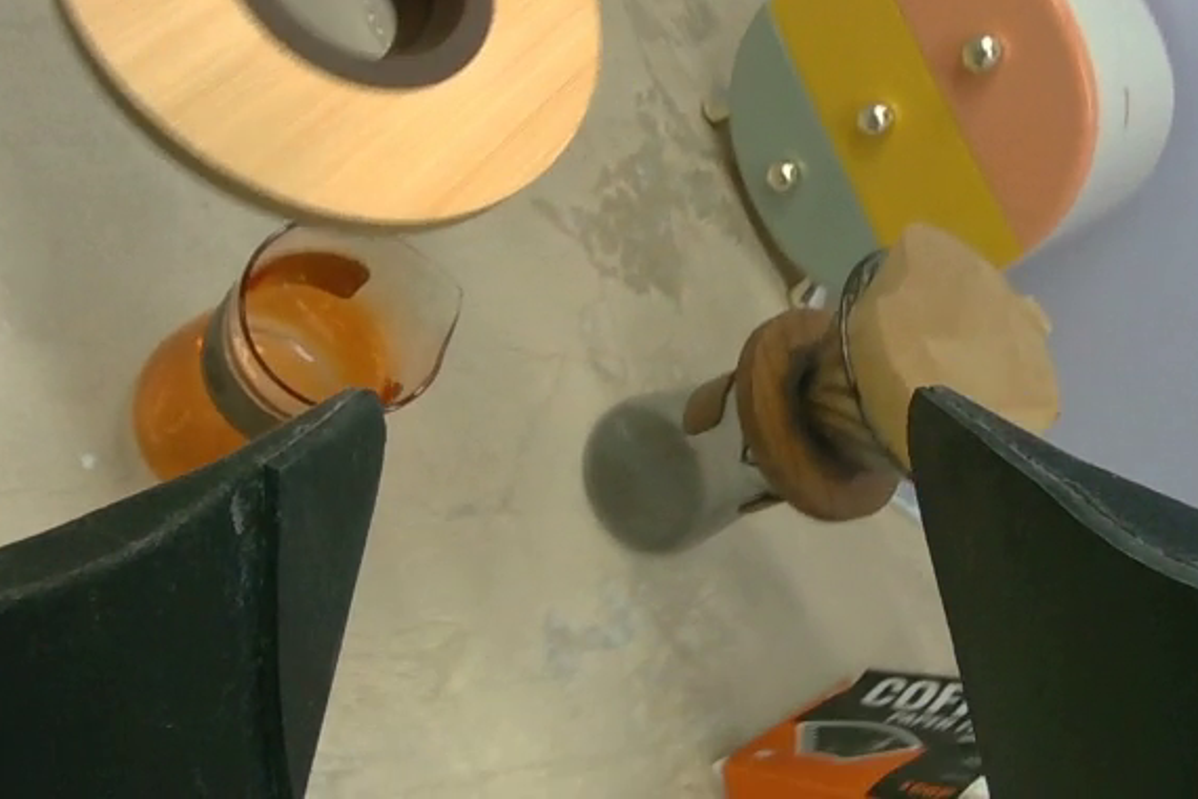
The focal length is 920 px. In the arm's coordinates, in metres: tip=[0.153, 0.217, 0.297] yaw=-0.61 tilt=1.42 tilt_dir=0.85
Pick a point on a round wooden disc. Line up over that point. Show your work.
Round wooden disc: at (404, 141)
Going straight down, the gripper lands at: (194, 625)
Offset right in the picture ≈ -0.031 m (measured parallel to the ground, though from here the point appears right of the landing spot)
Offset up in the picture ≈ 0.066 m
Picture right, in the arm's axes = (cos(yaw), sin(yaw)) = (cos(-0.61), sin(-0.61)) = (0.820, -0.573)
Picture up, in the arm's axes = (-sin(yaw), cos(yaw)) = (0.573, 0.820)
Move = offset right × picture right + offset up × picture up = -0.031 × (0.820, -0.573) + 0.066 × (0.573, 0.820) = (0.012, 0.072) m
New position = tip + move = (0.153, 0.217) + (0.012, 0.072) = (0.165, 0.289) m
Distance to move = √(0.012² + 0.072²) = 0.073 m
Lined up before moving (within 0.02 m)? 0.073 ≥ 0.02, so no
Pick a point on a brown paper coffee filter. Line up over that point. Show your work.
Brown paper coffee filter: at (948, 331)
Going straight down, the gripper lands at: (194, 625)
Offset right in the picture ≈ 0.204 m
Offset up in the picture ≈ 0.104 m
Picture right, in the arm's axes = (cos(yaw), sin(yaw)) = (cos(-0.61), sin(-0.61)) = (0.820, -0.573)
Picture up, in the arm's axes = (-sin(yaw), cos(yaw)) = (0.573, 0.820)
Move = offset right × picture right + offset up × picture up = 0.204 × (0.820, -0.573) + 0.104 × (0.573, 0.820) = (0.227, -0.032) m
New position = tip + move = (0.153, 0.217) + (0.227, -0.032) = (0.380, 0.185) m
Distance to move = √(0.227² + (-0.032)²) = 0.229 m
Lined up before moving (within 0.02 m)? 0.229 ≥ 0.02, so no
